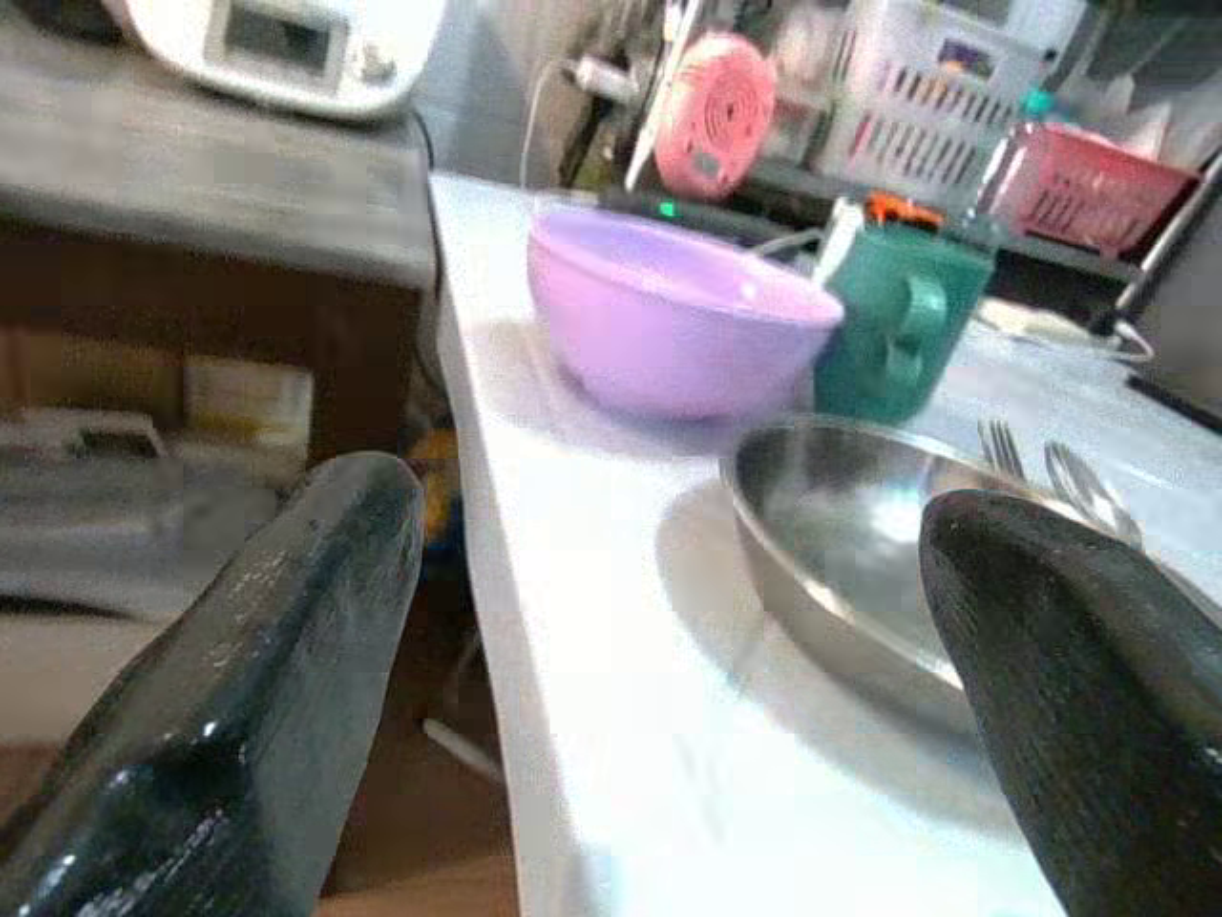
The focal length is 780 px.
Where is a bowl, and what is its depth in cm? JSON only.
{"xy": [673, 323], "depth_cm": 28.8}
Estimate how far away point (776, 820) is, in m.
0.167
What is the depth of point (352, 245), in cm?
46.0
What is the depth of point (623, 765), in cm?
17.0
